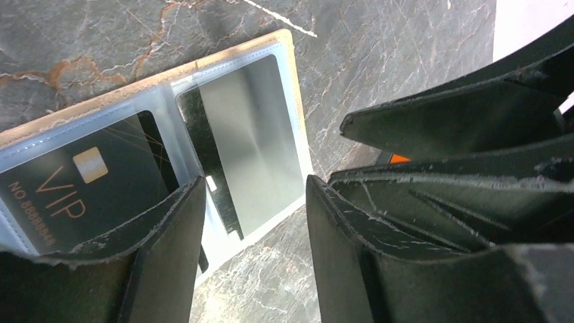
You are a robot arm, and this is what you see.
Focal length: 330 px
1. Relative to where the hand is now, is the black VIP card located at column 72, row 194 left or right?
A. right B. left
B
